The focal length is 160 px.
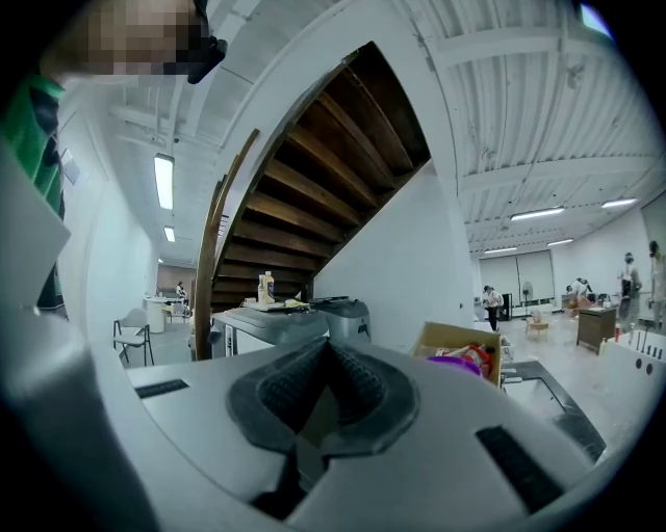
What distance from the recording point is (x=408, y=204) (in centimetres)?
151.7

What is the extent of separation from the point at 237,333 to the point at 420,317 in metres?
1.47

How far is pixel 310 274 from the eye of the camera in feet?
7.30

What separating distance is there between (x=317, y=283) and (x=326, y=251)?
48.8cm

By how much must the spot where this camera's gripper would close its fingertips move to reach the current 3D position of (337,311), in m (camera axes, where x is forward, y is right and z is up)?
(1.141, 0.067, -0.340)

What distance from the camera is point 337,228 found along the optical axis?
1831 mm

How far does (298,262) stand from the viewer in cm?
193.7

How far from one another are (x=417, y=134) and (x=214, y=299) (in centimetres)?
282.7

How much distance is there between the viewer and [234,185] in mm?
1515

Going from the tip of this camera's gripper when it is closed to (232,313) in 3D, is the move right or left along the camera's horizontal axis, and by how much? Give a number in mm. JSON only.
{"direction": "left", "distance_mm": 557}

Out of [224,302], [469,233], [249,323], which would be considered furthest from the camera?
[469,233]

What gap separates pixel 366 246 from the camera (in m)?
1.77

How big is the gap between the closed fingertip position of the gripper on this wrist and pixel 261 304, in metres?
0.90

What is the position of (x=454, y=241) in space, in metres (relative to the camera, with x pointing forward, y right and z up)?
(1.229, 1.142, 0.197)

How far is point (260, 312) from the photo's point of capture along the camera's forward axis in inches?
31.27

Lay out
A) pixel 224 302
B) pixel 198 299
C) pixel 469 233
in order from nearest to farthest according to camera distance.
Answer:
1. pixel 198 299
2. pixel 224 302
3. pixel 469 233

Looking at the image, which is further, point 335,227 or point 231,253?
point 335,227

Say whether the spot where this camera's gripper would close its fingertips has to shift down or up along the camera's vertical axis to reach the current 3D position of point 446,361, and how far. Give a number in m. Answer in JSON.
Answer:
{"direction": "down", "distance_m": 0.209}

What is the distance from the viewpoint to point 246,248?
4.819ft

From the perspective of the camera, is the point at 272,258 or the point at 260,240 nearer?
the point at 260,240

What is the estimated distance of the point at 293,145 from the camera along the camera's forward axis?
2.858 ft

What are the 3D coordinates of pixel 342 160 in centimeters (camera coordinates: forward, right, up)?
(118.9, 10.6, 86.4)

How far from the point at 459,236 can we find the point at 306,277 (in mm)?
2026

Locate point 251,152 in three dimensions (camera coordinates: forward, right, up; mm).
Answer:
(1143, -699, 984)

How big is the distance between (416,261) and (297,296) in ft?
5.66

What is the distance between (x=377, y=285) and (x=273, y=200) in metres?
1.30

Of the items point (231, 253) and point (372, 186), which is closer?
point (231, 253)
